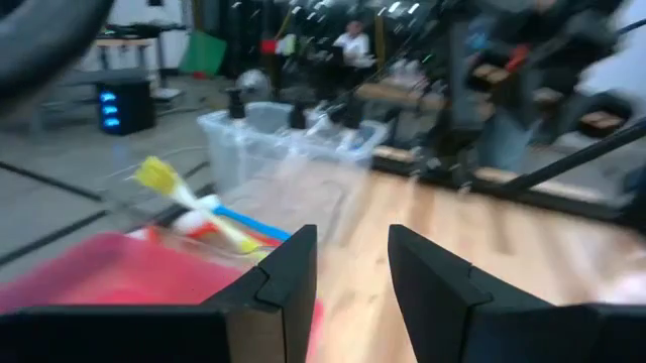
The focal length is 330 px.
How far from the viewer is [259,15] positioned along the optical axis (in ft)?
14.922

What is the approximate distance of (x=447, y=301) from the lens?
6.6 cm

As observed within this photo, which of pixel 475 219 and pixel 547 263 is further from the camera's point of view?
pixel 475 219

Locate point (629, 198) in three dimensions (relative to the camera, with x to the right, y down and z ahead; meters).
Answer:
(0.560, 0.026, 0.596)

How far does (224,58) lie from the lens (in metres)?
4.900

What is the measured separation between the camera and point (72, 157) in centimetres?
264.2

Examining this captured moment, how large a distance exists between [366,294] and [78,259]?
30.5 centimetres

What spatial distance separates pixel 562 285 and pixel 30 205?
2.662m

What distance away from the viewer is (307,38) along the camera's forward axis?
4.067 meters

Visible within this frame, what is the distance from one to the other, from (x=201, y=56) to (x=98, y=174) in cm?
300.4

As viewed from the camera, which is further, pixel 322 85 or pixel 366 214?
pixel 322 85

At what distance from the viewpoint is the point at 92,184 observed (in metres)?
2.294

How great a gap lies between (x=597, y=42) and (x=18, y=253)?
7.496ft

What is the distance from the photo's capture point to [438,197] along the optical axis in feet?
2.135

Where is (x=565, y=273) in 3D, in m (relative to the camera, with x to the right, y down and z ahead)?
(0.340, 0.127, 0.458)

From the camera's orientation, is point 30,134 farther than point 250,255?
Yes

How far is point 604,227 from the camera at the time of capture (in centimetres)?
60.1
